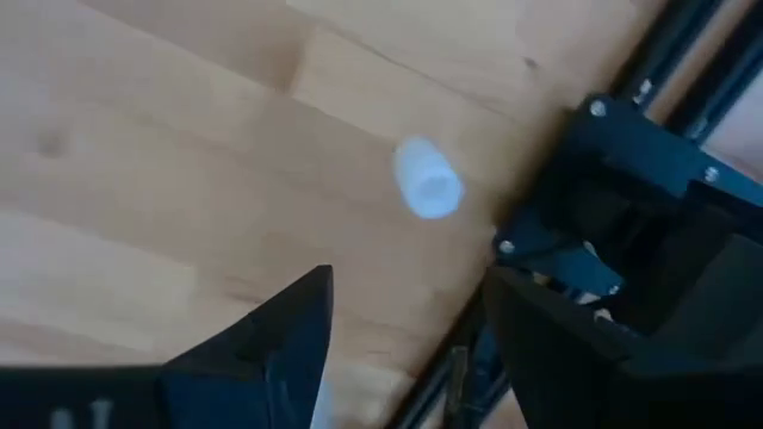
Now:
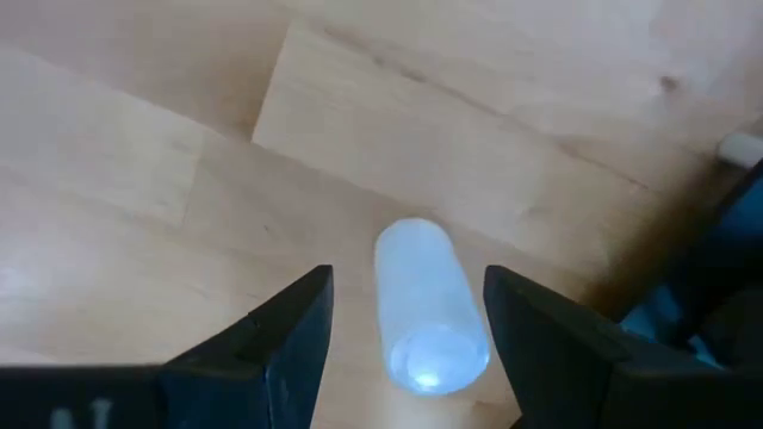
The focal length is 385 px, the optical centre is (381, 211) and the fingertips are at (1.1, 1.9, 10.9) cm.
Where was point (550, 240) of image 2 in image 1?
[474, 164]
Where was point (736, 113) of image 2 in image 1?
[571, 82]
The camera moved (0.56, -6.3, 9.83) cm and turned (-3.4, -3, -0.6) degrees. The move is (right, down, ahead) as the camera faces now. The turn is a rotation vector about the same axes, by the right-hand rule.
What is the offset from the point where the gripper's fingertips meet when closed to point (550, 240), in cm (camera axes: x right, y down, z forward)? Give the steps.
In image 1: (474, 164)
Lens distortion: small
Corrected for the turn = (474, 164) rotated by (3.4, 3, 0.6) degrees = (497, 141)
Shift in y = 141 - 240 = -99 px
Pixels from centre = 141 - 211 = -70 px
Depth = (focal length * move down - pixels from centre * move ahead) / shift = (385 * (-6.3) - (-70) * 9.83) / (-99) = (-2425.5 - (-688.1)) / (-99) = -1737.4 / (-99) = 17.5 cm
Right of the camera = (x - centre x) * depth / focal length = (550 - 381) * 17.5 / 385 = 7.7 cm
Down from the camera = (y - centre y) * depth / focal length = (240 - 211) * 17.5 / 385 = 1.3 cm
Offset = (right, down, depth) - fingertips = (7.7, 1.3, 17.5) - (1.1, 1.9, 10.9) = (6.6, -0.6, 6.6) cm
Would closing now pinch that exact spot? no
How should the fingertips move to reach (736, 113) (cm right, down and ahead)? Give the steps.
In image 1: (571, 82)
Lens distortion: small
Corrected for the turn = (571, 82) rotated by (3.4, 3, 0.6) degrees = (603, 54)
Shift in x = 603 - 736 = -133 px
Pixels from centre = 603 - 381 = 222 px
Depth = (focal length * move right - pixels from centre * move ahead) / shift = (385 * 0.56 - 222 * 9.83) / (-133) = (215.6 - 2182.26) / (-133) = -1966.66 / (-133) = 14.8 cm
Right of the camera ~ 13.8 cm
Down from the camera ~ -3.8 cm
Offset = (right, down, depth) - fingertips = (13.8, -3.8, 14.8) - (1.1, 1.9, 10.9) = (12.7, -5.7, 3.9) cm
Would closing now pinch that exact spot? no
